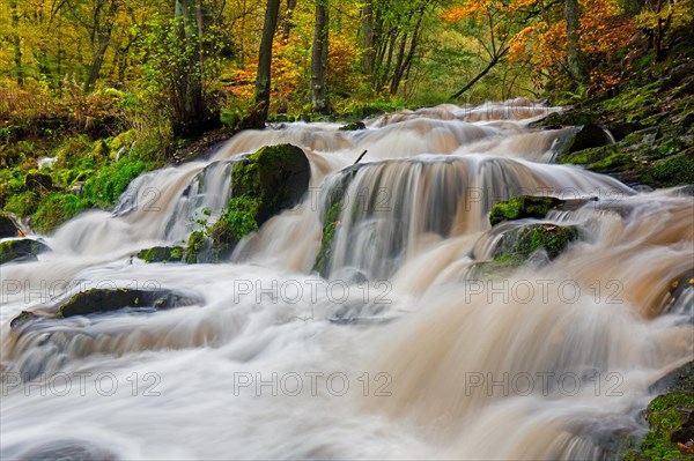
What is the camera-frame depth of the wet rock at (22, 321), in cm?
455.9
